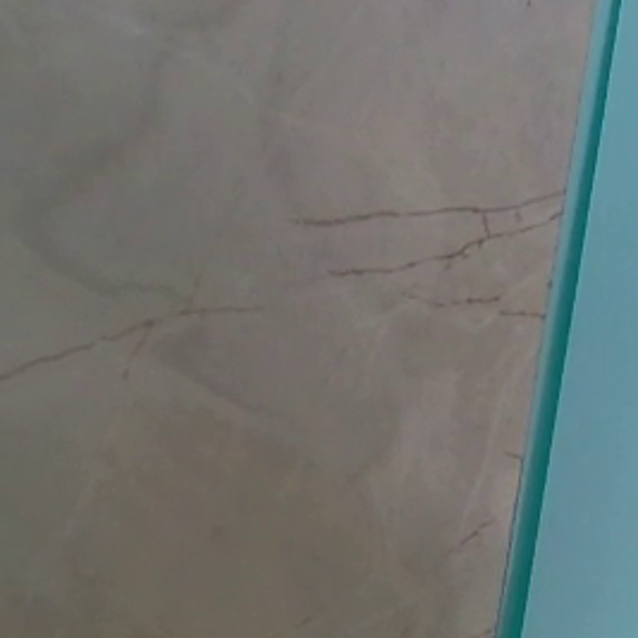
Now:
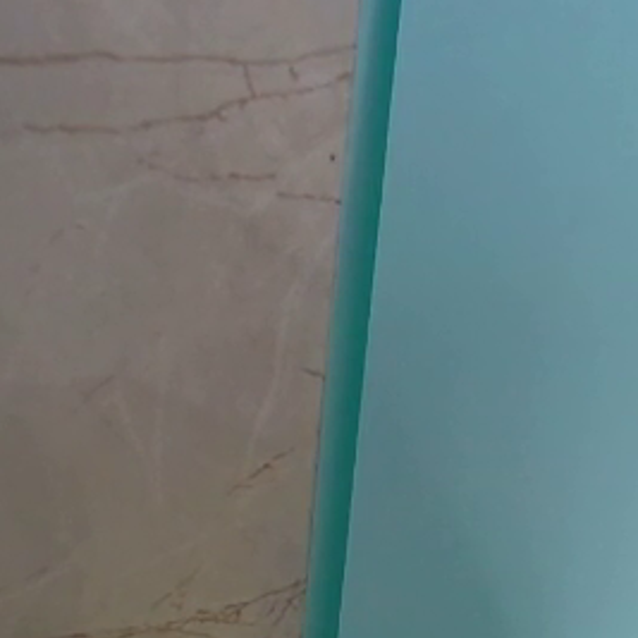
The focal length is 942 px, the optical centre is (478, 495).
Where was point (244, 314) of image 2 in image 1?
[468, 410]
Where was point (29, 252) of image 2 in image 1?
[322, 367]
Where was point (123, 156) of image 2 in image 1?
[393, 290]
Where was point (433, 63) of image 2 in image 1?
[621, 200]
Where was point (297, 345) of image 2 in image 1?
[504, 433]
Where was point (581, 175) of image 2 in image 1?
out of view
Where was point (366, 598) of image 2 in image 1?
out of view
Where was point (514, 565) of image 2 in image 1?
out of view
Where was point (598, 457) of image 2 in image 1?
out of view
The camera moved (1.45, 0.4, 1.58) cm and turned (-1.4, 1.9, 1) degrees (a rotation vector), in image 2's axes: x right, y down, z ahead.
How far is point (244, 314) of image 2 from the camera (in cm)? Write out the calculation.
Match in image 1: (468, 410)
Lens distortion: small
With the camera's turn undone = (468, 410) rotated by (1.4, -1.9, -1) degrees = (435, 387)
Disparity in x = 435 - 244 = 191 px
Pixels from centre = 435 - 478 = -43 px
Depth = (focal length × move right - pixels from centre × move ahead) / disparity = (942 × 1.45 - (-43) × 1.58) / 191 = (1365.9 - (-67.94)) / 191 = 1433.84 / 191 = 7.5 cm
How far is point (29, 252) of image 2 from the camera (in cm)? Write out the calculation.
Match in image 1: (322, 367)
Lens distortion: small
With the camera's turn undone = (322, 367) rotated by (1.4, -1.9, -1) degrees = (287, 346)
Disparity in x = 287 - 29 = 258 px
Pixels from centre = 287 - 478 = -191 px
Depth = (focal length × move right - pixels from centre × move ahead) / disparity = (942 × 1.45 - (-191) × 1.58) / 258 = (1365.9 - (-301.78)) / 258 = 1667.68 / 258 = 6.5 cm
